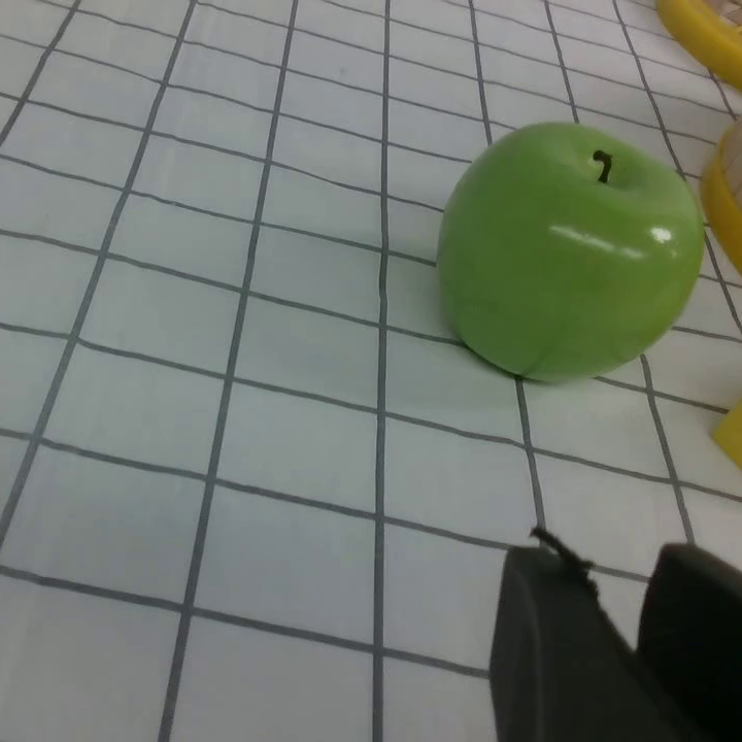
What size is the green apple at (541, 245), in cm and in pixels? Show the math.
Real size ≈ 7.9 cm
Edge pixels: (449, 201), (681, 312)
Size in pixels = sqrt((681 - 449)^2 + (312 - 201)^2) = 257 px
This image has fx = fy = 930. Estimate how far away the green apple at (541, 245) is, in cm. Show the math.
Distance from the camera = focal length * real size / size in pixels = 930 * 7.9 / 257 = 28.6 cm
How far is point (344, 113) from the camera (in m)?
0.416
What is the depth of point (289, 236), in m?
0.344
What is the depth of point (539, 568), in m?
0.107
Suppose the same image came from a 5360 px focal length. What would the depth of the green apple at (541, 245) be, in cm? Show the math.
Distance from the camera = focal length * real size / size in pixels = 5360 * 7.9 / 257 = 164.8 cm
